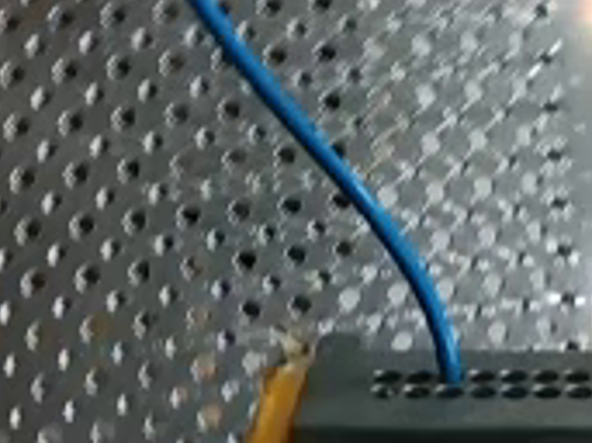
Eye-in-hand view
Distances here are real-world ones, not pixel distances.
the spot at column 223, row 306 / the spot at column 427, row 95 distance: 11.9 cm
depth at the spot at column 133, row 60: 42.8 cm
the spot at column 316, row 212 depth estimate: 42.4 cm
the spot at column 12, row 441 depth from viewpoint: 42.4 cm
d(the spot at column 109, row 295, the spot at column 12, row 441): 6.6 cm
the spot at column 133, row 60 to the spot at column 316, row 212 straight line: 9.3 cm
depth to the spot at column 223, row 306: 42.4 cm
